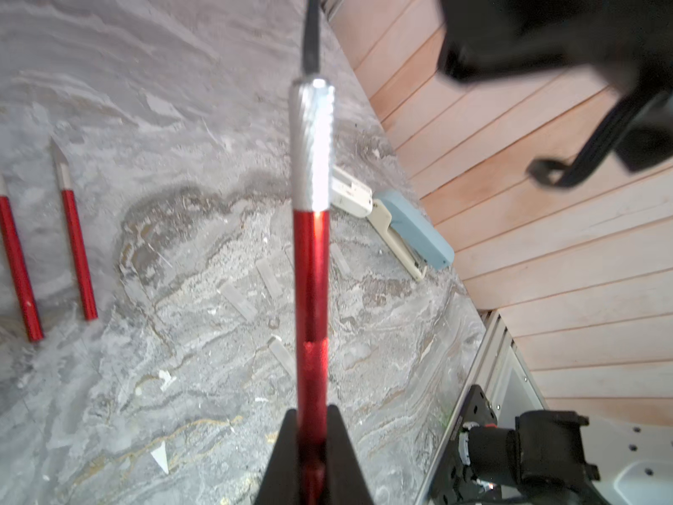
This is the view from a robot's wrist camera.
Query: For this image, determine the depth of point (248, 139). (in m) Format: JSON
Result: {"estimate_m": 0.337}
Query: I need to know: is point (578, 476) nearer the camera than point (49, 190) is? Format: JSON
Result: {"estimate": false}
Query: Kindly provide the distance between point (113, 208) and point (272, 30). (in m) Format: JSON
Result: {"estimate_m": 0.374}
